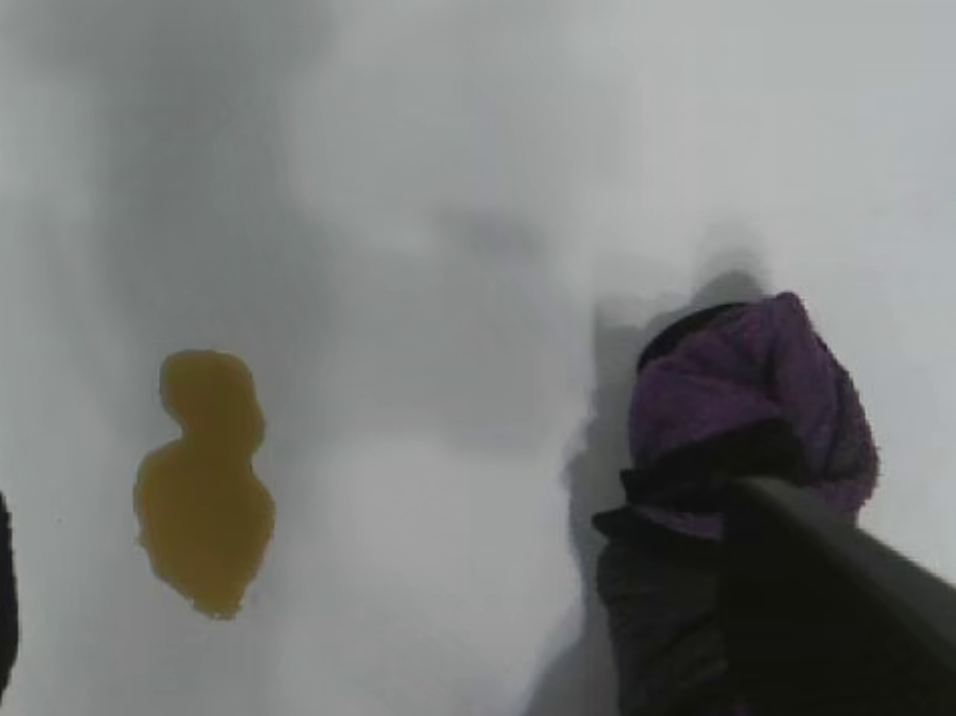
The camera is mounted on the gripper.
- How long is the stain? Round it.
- 3 in
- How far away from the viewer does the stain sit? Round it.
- 11 in
